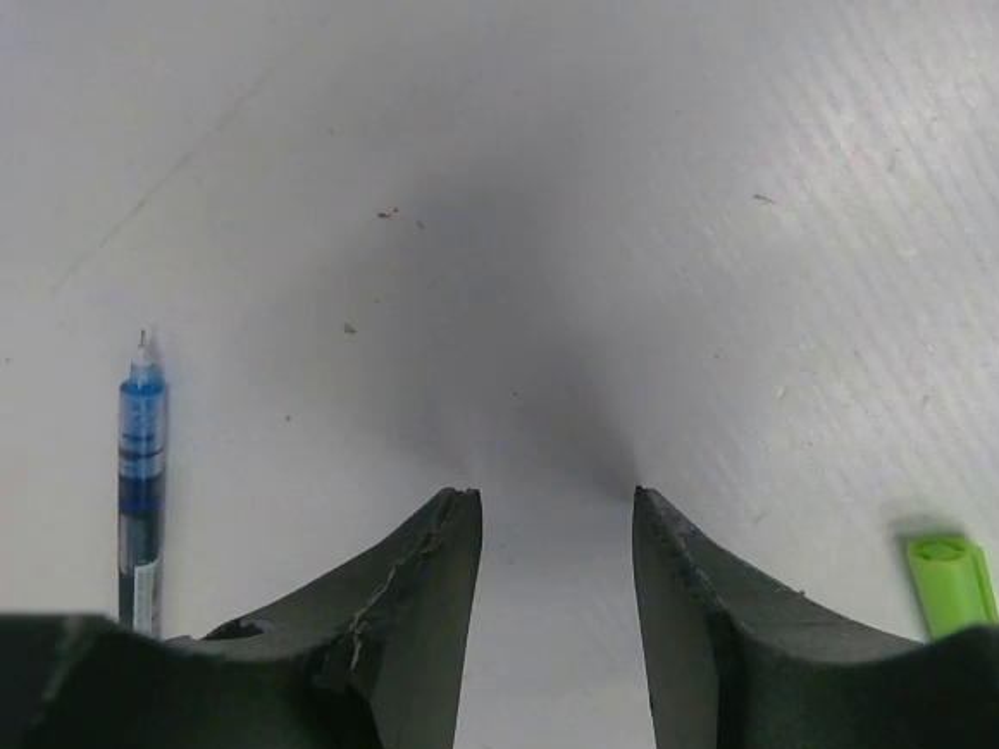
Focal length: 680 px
- From the jaws, how far left or right is the light green pen cap near (951, 577), in mm? Roughly is fine.
- 82 mm to the right
